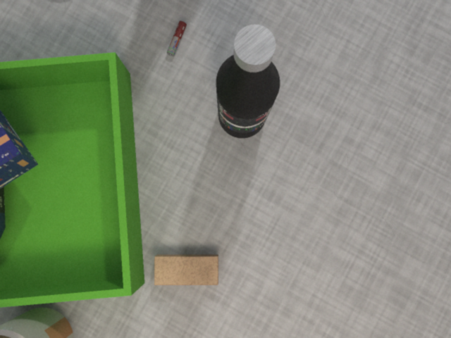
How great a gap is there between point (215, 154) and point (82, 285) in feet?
0.715

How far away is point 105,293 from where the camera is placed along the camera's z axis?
44.6 centimetres

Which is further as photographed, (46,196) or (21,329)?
(46,196)

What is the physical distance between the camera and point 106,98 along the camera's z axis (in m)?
0.539

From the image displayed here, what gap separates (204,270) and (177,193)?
97 millimetres

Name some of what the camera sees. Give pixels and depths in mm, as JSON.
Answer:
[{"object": "bottle", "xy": [247, 82], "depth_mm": 352}]

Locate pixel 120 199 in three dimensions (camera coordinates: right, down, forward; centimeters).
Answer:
(-11.1, 3.2, 45.6)

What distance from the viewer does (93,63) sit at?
478 mm

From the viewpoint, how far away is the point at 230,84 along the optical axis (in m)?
0.373

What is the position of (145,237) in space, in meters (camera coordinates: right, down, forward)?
(-0.097, 0.084, 0.526)

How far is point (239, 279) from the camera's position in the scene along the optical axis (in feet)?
1.711

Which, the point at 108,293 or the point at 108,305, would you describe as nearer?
the point at 108,293

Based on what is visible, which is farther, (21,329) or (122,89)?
(122,89)

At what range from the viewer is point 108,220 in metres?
0.525

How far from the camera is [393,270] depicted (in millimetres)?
523

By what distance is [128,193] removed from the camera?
47.5 cm

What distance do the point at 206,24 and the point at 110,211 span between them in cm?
26.4

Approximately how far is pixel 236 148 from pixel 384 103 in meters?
0.194
